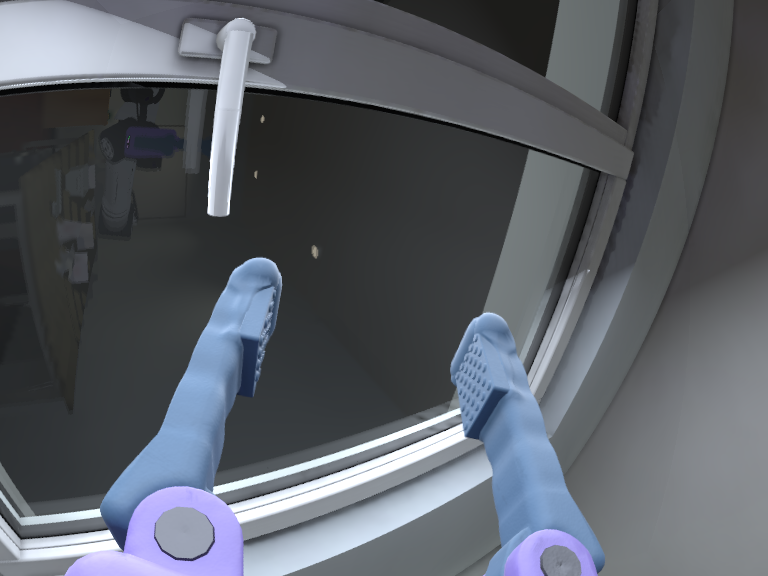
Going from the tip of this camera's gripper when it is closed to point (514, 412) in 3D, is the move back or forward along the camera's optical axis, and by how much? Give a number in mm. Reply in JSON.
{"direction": "back", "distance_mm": 38}

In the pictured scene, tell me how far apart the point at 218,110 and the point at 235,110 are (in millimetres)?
11

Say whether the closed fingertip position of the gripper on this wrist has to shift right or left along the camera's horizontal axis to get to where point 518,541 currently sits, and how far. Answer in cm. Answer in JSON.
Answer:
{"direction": "right", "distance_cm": 3.2}

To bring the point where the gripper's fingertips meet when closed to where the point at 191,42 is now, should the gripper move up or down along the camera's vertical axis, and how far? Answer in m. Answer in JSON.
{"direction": "up", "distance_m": 0.178}

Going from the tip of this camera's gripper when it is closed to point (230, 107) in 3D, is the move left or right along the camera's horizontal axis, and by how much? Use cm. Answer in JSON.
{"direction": "left", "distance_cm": 8.9}

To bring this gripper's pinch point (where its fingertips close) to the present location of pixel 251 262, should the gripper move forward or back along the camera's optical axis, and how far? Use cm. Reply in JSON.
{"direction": "back", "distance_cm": 1.8}

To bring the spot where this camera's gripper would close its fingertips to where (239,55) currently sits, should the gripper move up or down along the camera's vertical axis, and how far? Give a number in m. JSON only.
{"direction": "up", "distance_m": 0.152}

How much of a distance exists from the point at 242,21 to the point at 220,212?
0.410 ft

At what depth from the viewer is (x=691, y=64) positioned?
53.3 centimetres

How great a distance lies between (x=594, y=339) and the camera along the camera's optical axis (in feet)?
2.611

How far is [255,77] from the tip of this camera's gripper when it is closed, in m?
0.223

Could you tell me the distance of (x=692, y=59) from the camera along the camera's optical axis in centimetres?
52.9

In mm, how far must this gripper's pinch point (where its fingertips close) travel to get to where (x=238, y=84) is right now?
174

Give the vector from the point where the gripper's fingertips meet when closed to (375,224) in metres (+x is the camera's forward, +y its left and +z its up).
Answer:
(2.363, 0.051, 0.423)

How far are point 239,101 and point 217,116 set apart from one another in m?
0.016

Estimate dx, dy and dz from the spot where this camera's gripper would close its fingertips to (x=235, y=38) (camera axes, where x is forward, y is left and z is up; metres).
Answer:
(0.053, 0.084, 0.162)

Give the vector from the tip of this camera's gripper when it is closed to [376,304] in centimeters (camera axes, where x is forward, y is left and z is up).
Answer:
(268.7, 5.0, -10.7)

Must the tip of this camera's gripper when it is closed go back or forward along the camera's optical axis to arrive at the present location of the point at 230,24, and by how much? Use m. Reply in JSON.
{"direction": "forward", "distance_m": 0.051}

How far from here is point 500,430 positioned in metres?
0.099

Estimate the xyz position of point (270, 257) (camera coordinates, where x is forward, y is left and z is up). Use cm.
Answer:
(218.2, 65.5, 17.6)
